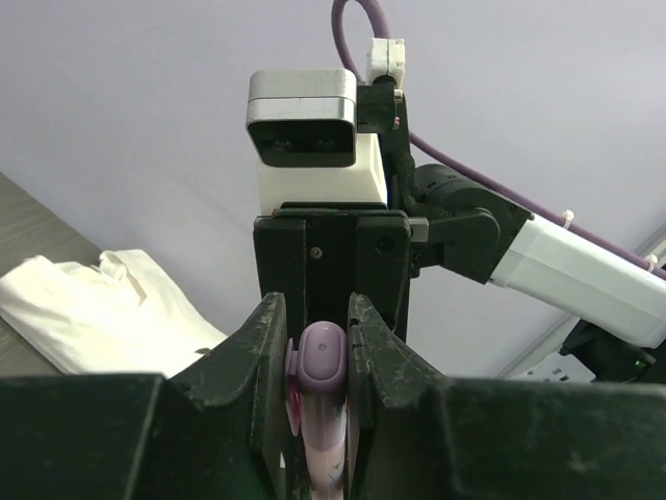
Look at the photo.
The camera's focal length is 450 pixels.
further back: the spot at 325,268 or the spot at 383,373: The spot at 325,268
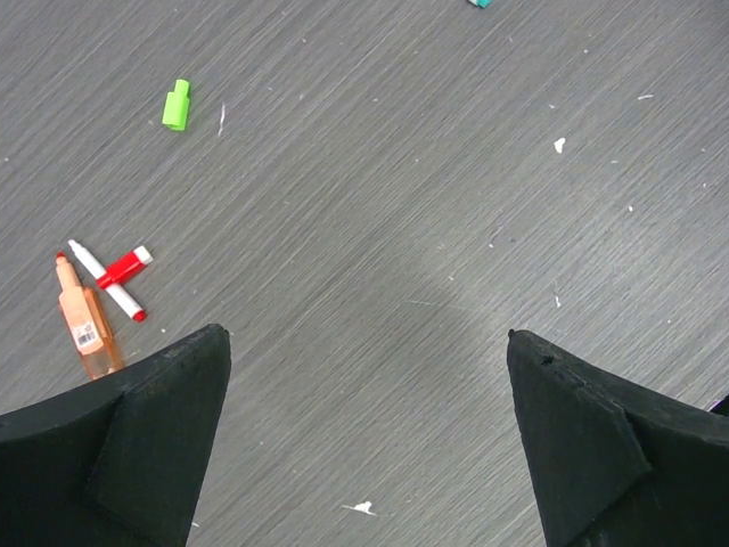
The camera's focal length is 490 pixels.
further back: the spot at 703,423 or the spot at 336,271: The spot at 336,271
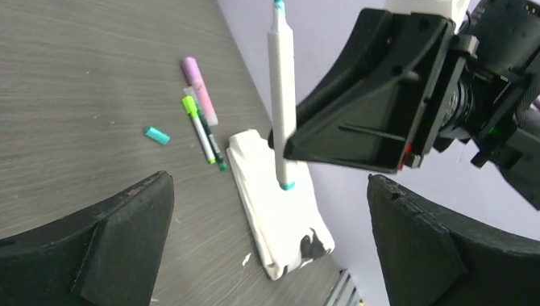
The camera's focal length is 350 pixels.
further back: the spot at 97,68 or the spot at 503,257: The spot at 97,68
